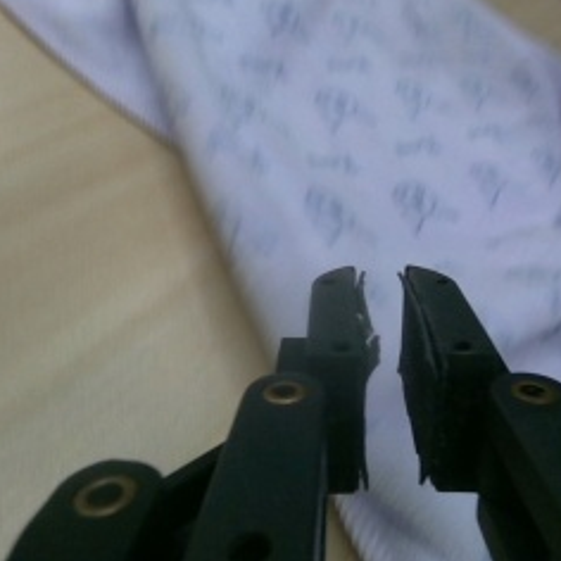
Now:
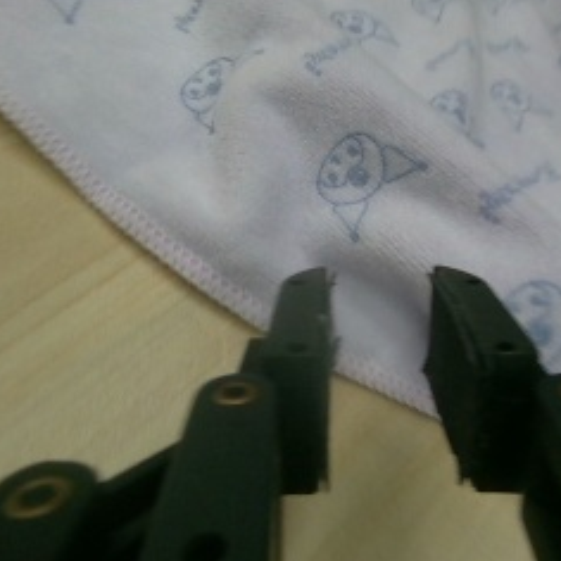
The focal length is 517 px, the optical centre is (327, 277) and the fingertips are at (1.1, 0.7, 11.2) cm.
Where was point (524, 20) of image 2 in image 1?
[396, 13]
